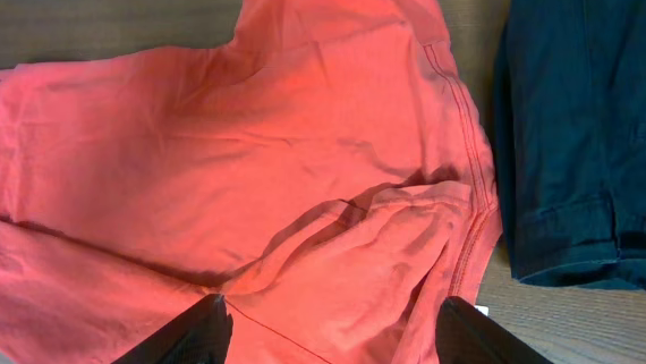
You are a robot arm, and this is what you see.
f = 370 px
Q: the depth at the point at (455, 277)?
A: Around 292 millimeters.
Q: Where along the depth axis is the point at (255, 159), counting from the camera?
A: I'd estimate 353 millimeters.
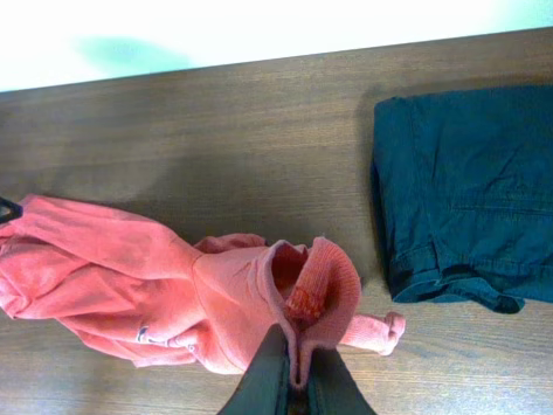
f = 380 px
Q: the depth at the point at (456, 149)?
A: Around 435 millimeters.
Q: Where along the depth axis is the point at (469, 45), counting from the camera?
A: I'd estimate 518 millimeters.
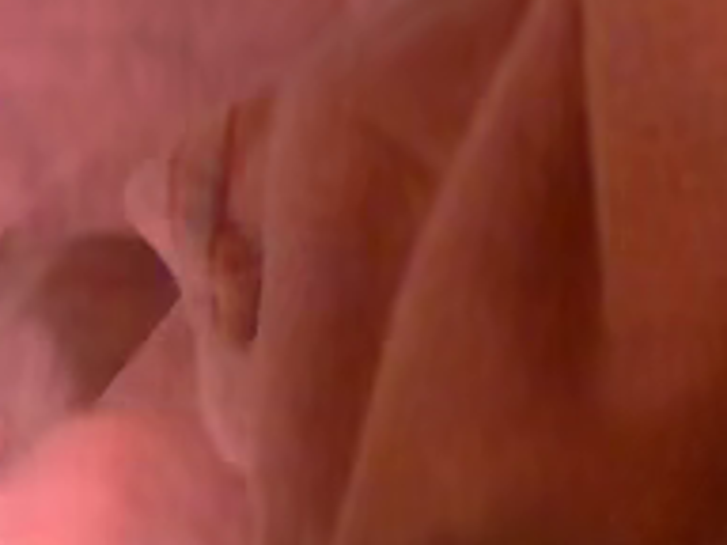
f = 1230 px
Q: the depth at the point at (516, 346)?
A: Around 92 millimeters.
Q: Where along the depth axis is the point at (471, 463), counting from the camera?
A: I'd estimate 93 millimeters.
